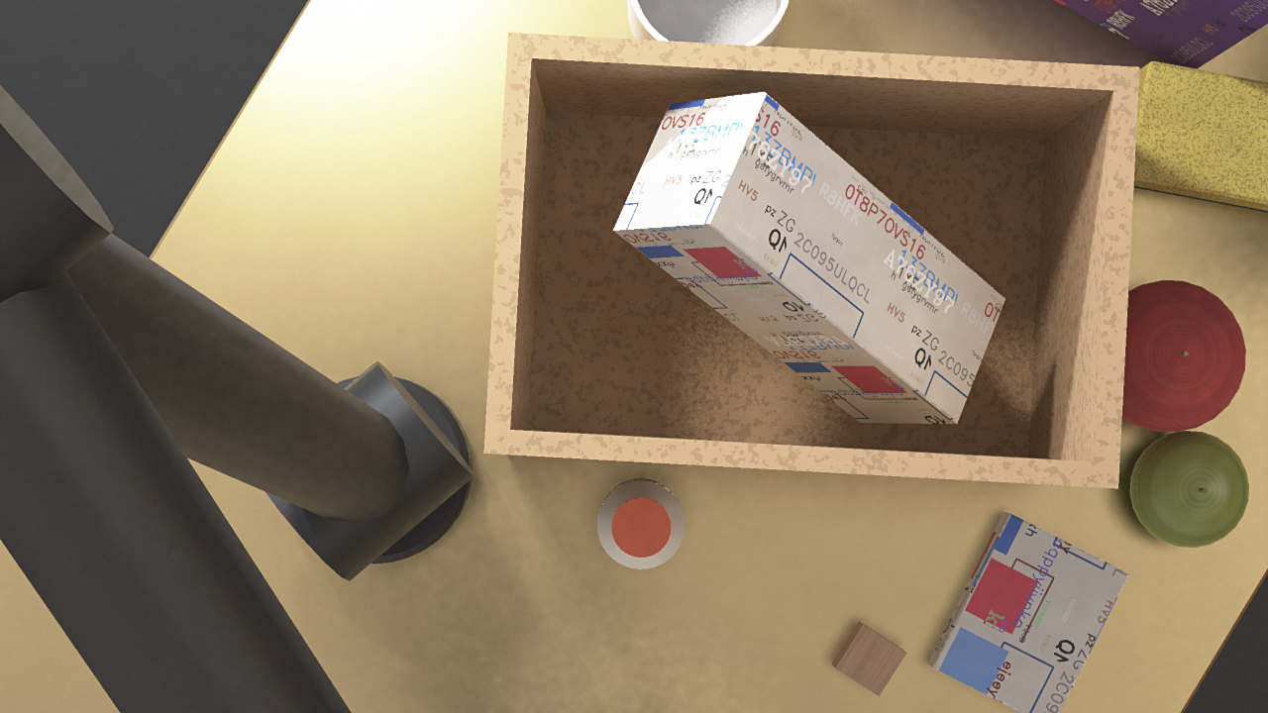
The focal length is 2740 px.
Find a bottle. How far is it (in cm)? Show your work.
Location: (641, 524)
Edges: (620, 483), (660, 564)
Size in pixels = √((660 - 620)² + (564 - 483)²) = 90 px
True size ≈ 4.7 cm
Distance from the camera = focal length · true size / size in pixels = 2740 · 4.7 / 90 = 143.1 cm
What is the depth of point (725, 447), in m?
1.294
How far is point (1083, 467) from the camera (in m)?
1.294
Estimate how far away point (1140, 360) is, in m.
1.444
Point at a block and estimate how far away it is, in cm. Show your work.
Location: (869, 659)
Edges: (845, 643), (892, 674)
Size in pixels = √((892 - 845)² + (674 - 643)²) = 56 px
True size ≈ 3.1 cm
Distance from the camera = focal length · true size / size in pixels = 2740 · 3.1 / 56 = 151.7 cm
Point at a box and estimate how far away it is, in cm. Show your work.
Location: (1027, 618)
Edges: (989, 695), (1066, 542)
Size in pixels = √((1066 - 989)² + (695 - 542)²) = 171 px
True size ≈ 9.3 cm
Distance from the camera = focal length · true size / size in pixels = 2740 · 9.3 / 171 = 149.0 cm
